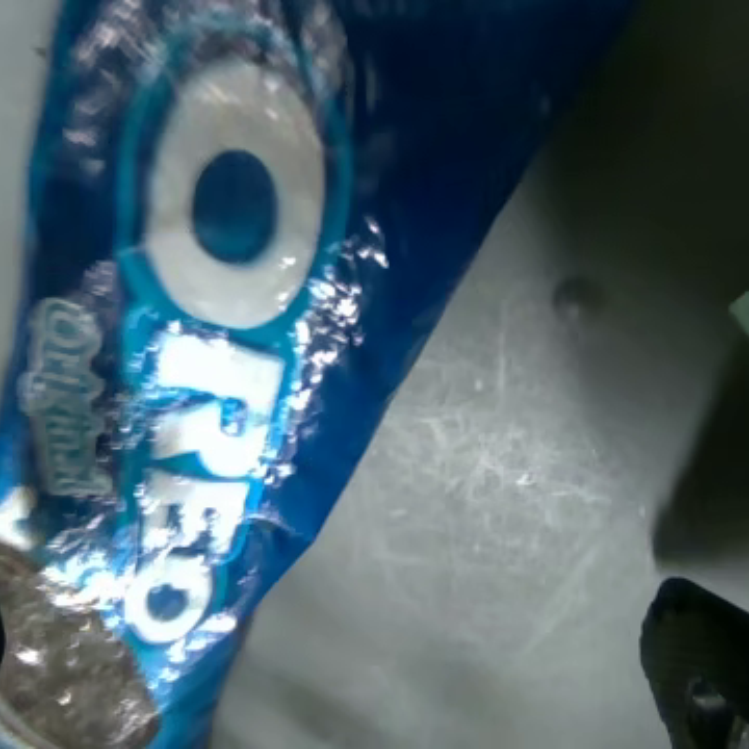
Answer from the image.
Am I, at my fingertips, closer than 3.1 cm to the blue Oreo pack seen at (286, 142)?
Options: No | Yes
No

